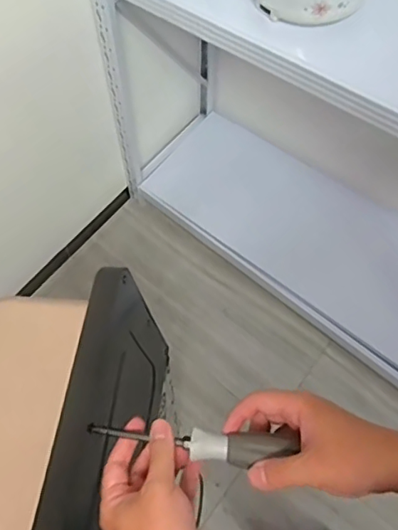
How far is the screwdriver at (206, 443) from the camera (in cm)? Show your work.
Edges: (90, 432), (299, 438)
True size across the line of sight ≈ 18.6 cm
Size in the image = √((299 − 90)² + (438 − 432)²) = 209 px
Focal length ≈ 520 px
Depth = focal length × true size / size in the image = 520 × 18.6 / 209 = 46.3 cm
